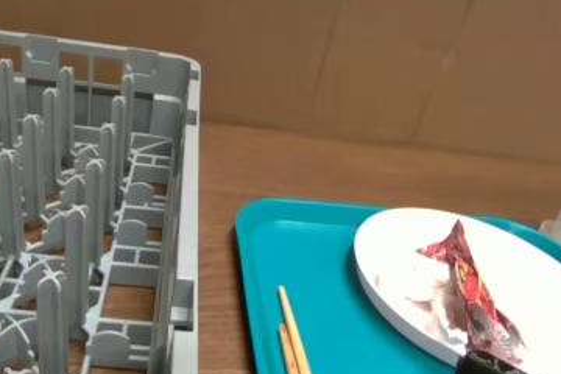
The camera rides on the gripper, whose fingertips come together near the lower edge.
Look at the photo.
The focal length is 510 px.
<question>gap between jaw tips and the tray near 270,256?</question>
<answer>30.8 centimeters from the fingertips.</answer>
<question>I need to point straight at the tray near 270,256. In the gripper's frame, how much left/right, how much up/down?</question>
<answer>Move the gripper 4.5 centimeters right and 14.9 centimeters down.</answer>
